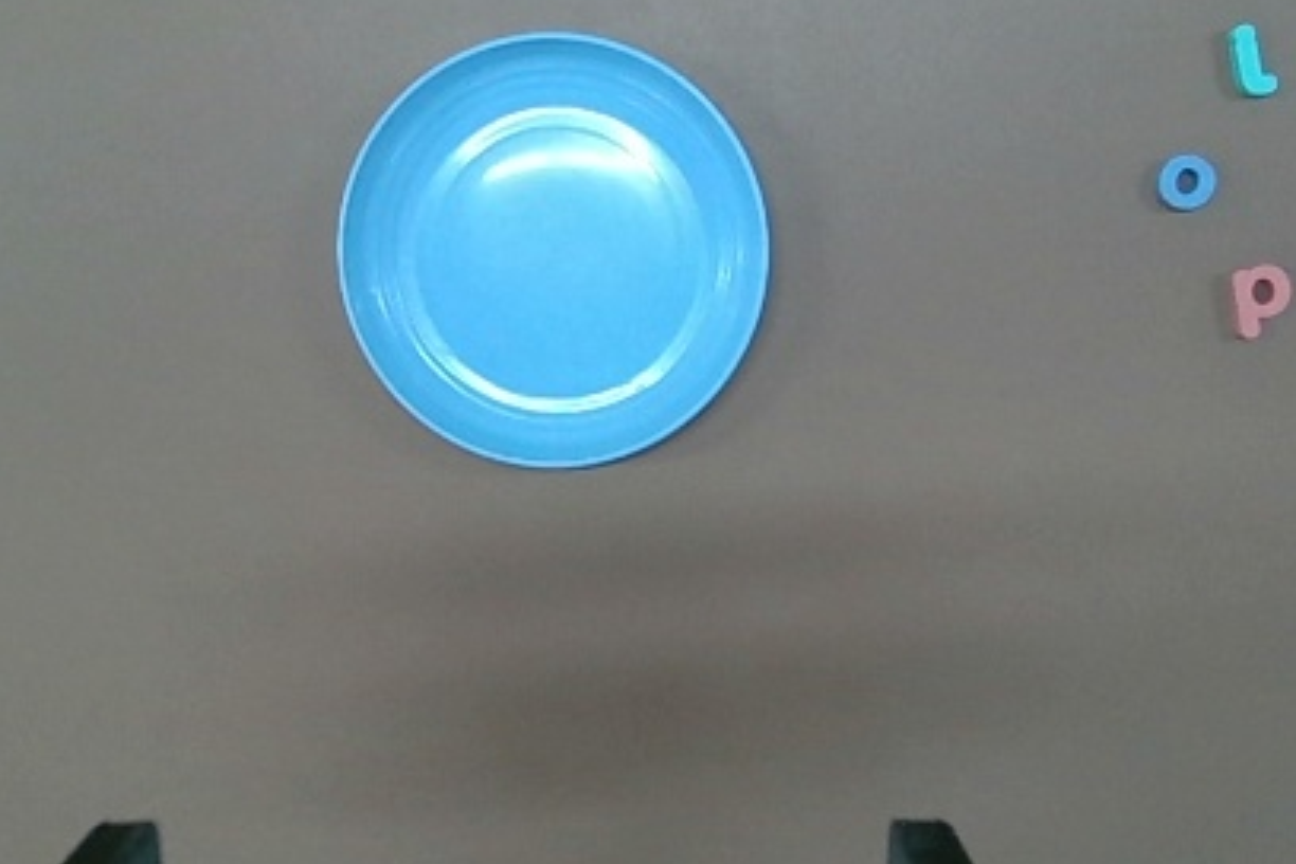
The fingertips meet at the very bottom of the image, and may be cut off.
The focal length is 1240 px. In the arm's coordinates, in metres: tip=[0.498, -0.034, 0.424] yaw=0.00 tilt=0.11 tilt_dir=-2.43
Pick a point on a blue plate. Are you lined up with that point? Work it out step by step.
Blue plate: pixel (551, 239)
Going straight down, the gripper lands at: (660, 372)
Offset right in the picture ≈ -0.051 m
Offset up in the picture ≈ 0.062 m
Picture right, in the arm's axes = (cos(yaw), sin(yaw)) = (cos(0.00), sin(0.00)) = (1.000, 0.000)
Picture up, in the arm's axes = (-sin(yaw), cos(yaw)) = (0.000, 1.000)
Move = offset right · picture right + offset up · picture up = -0.051 · (1.000, 0.000) + 0.062 · (0.000, 1.000) = (-0.051, 0.062) m
Target = tip + move = (0.498, -0.034) + (-0.051, 0.062) = (0.447, 0.028) m
Length of the move = √((-0.051)² + 0.062²) = 0.080 m
Lined up (within 0.02 m)? 0.080 ≥ 0.02, so no
